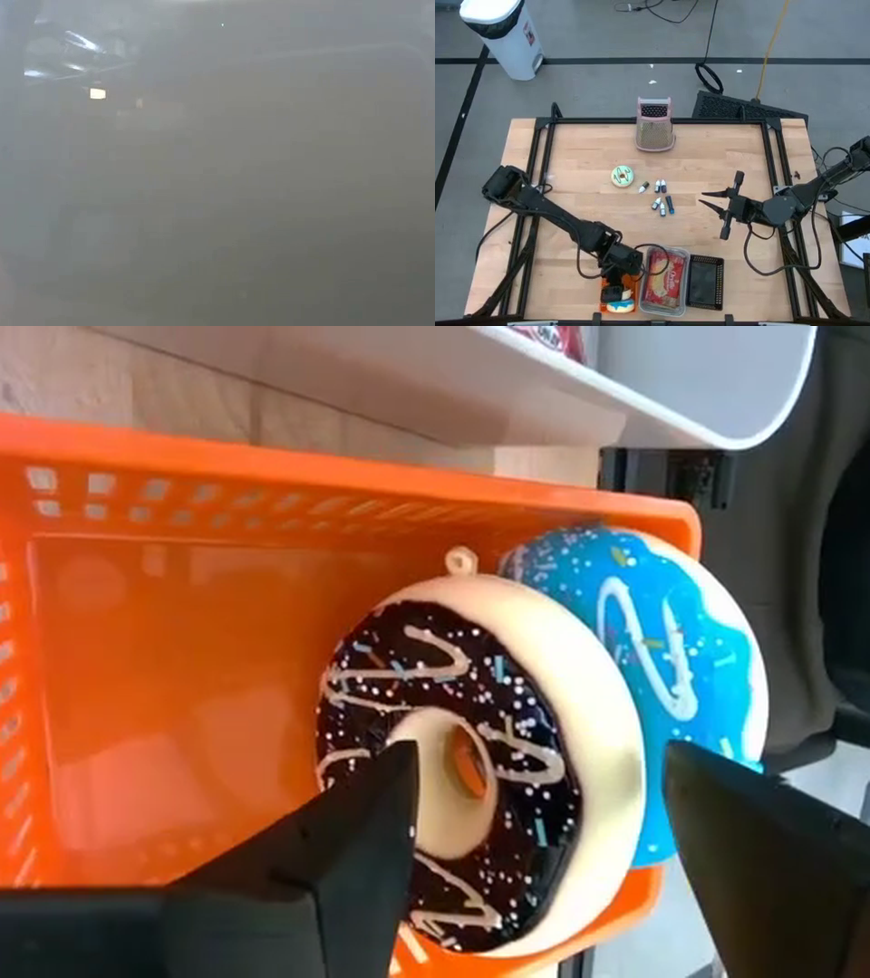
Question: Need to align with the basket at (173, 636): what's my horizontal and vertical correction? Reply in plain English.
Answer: Shift 3.2 inches to the left and 0.6 inches up.

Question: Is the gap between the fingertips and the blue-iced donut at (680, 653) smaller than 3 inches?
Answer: Yes

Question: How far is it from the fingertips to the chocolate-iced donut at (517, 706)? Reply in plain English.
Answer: It measures 0.5 inches.

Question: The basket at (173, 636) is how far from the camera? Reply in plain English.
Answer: The camera is 5.2 inches from the basket at (173, 636).

